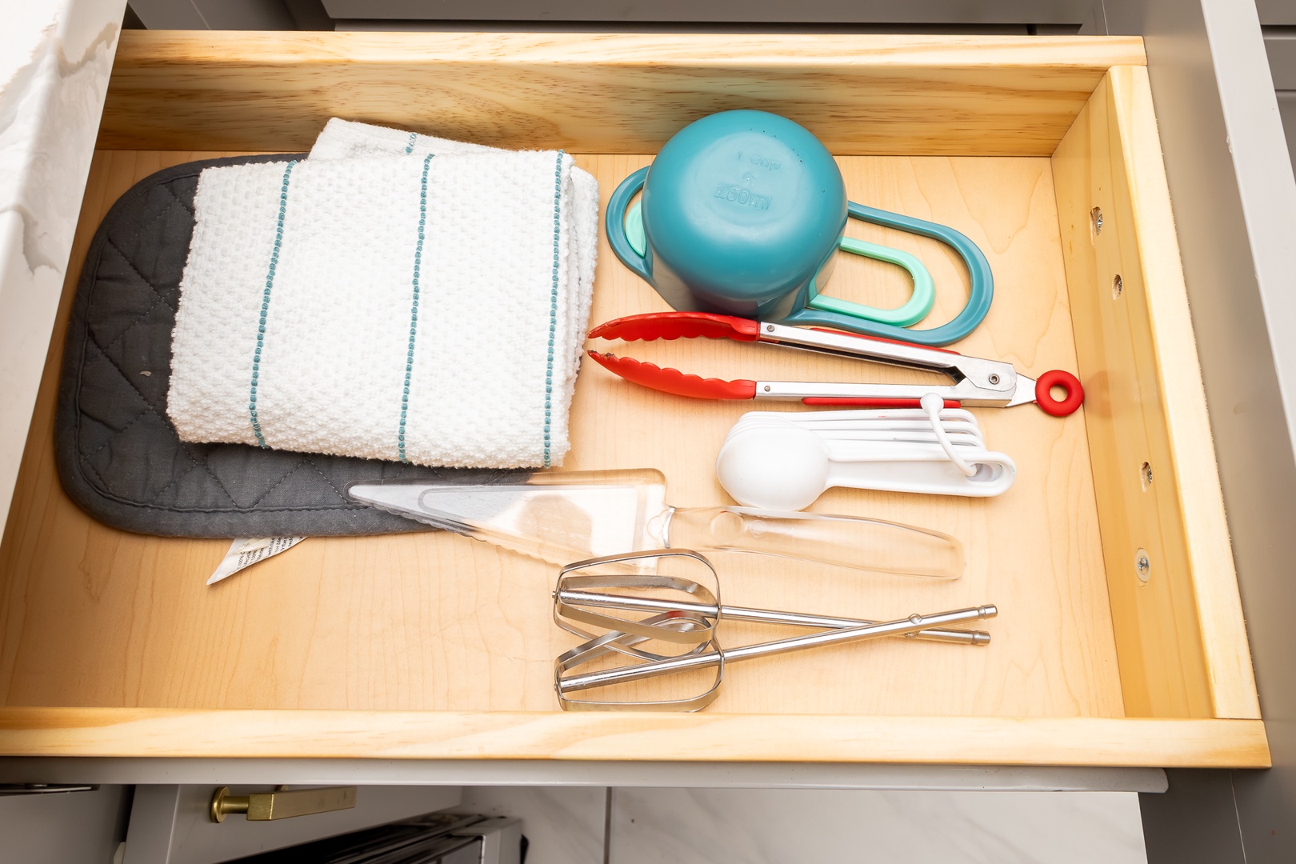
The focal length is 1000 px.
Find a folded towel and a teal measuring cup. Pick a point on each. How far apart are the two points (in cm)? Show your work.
Folded towel: at (385, 306), depth: about 40.5 cm
Teal measuring cup: at (769, 231), depth: about 39.4 cm
Difference across the image: about 15.6 cm
Depth difference = 40.5 - 39.4 = 1.1 cm
Total distance = sqrt(difference across the image^2 + depth difference^2) = sqrt(15.6^2 + 1.1^2) = 15.6 cm
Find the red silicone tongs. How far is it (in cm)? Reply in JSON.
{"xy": [838, 343], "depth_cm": 41.8}
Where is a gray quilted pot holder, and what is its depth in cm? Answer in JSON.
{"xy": [133, 401], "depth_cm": 42.8}
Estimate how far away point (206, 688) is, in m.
0.398
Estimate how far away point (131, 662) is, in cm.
40.1
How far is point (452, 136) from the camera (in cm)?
46.3
